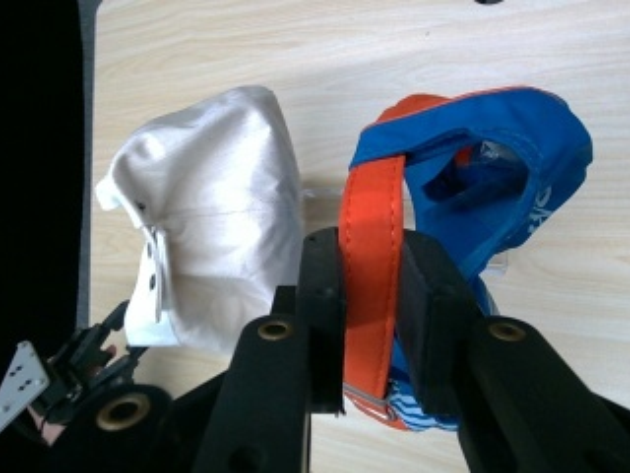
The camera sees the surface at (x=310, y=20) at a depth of 477 mm.
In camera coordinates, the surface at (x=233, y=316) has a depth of 309 mm.
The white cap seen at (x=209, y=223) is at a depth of 268 mm.
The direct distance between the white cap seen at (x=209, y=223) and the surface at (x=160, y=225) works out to 29 mm.
